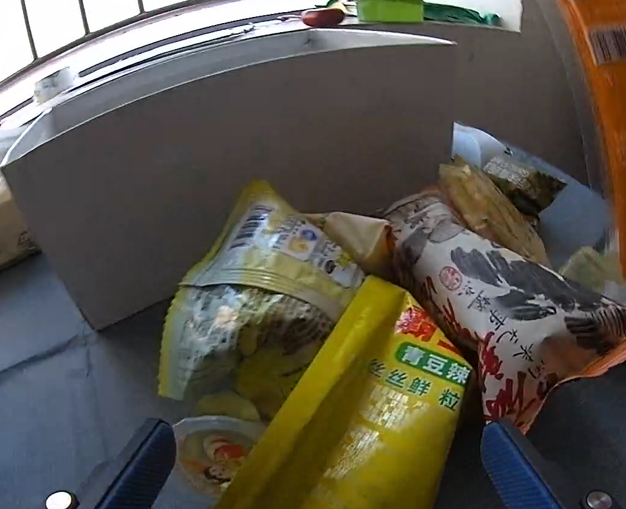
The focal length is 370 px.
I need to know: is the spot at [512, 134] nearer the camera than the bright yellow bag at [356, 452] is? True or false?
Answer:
false
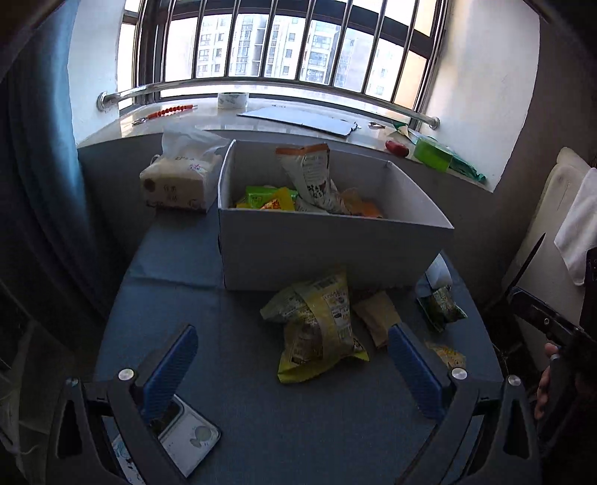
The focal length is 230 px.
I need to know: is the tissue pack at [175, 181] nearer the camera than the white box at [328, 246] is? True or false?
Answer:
false
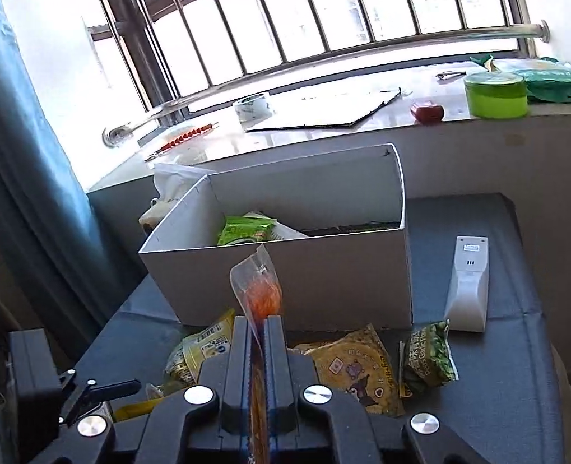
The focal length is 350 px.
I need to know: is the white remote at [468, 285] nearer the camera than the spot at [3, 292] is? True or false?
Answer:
true
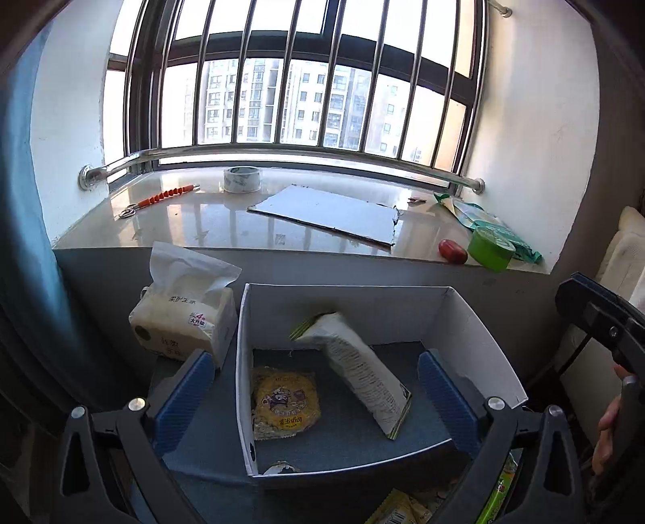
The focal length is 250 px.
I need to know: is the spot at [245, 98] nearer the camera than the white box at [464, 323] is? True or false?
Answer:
false
